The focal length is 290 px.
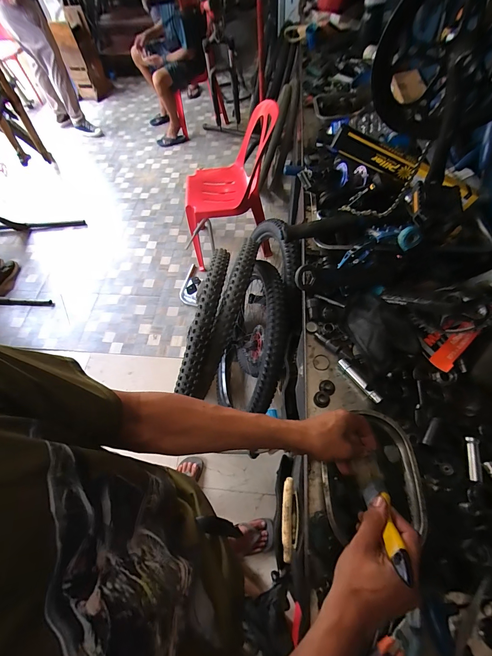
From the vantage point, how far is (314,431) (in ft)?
1.360

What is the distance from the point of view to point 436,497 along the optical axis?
0.482m

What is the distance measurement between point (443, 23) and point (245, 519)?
4.739ft

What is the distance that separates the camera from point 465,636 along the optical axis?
15.77 inches

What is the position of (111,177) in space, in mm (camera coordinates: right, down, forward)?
(-1129, -1260, 2446)

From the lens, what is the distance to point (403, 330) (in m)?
0.610

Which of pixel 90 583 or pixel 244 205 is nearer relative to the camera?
pixel 90 583

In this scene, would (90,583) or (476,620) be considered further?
(476,620)

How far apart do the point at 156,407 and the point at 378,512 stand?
314 millimetres

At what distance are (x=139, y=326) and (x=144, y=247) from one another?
636 millimetres

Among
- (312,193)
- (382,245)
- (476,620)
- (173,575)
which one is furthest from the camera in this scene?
(312,193)

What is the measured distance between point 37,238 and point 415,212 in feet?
8.047

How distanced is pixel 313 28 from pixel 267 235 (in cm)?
96.3

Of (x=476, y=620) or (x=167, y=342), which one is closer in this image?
(x=476, y=620)

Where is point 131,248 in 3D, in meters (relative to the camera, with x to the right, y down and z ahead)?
(-0.796, -0.556, 2.038)

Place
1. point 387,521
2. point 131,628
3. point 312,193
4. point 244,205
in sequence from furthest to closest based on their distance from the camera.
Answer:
point 244,205 > point 312,193 > point 387,521 > point 131,628

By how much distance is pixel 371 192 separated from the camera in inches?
26.50

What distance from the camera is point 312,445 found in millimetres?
407

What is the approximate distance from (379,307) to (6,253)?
94.58 inches

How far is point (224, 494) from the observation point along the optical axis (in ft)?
4.110

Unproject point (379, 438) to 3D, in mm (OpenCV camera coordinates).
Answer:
(243, 201, 532)

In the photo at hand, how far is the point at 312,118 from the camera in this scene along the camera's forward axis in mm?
1099

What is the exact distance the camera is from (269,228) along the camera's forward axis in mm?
1249
